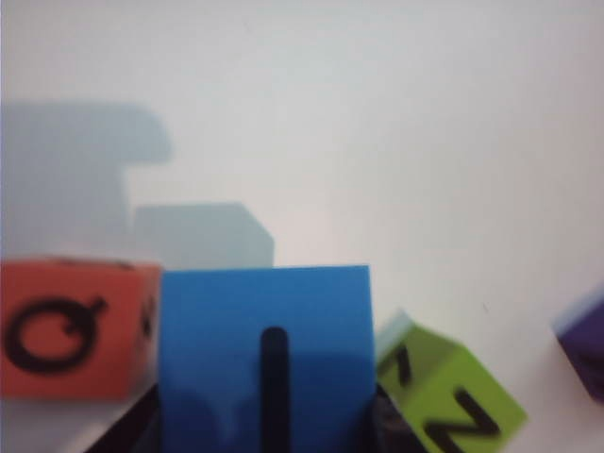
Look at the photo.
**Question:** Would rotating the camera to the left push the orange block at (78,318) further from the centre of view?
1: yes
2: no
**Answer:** 2

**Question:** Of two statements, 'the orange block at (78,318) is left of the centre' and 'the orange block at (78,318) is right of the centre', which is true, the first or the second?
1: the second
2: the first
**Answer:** 2

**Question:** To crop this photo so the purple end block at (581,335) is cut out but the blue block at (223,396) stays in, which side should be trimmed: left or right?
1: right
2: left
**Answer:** 1

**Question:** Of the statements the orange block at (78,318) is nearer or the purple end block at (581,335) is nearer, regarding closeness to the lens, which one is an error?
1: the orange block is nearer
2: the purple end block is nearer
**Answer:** 2

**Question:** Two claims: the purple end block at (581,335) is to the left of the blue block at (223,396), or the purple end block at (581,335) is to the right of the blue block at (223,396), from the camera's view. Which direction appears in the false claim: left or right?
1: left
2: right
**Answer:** 1

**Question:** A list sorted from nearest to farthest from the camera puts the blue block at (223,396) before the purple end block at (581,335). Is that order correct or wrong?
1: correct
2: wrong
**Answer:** 1

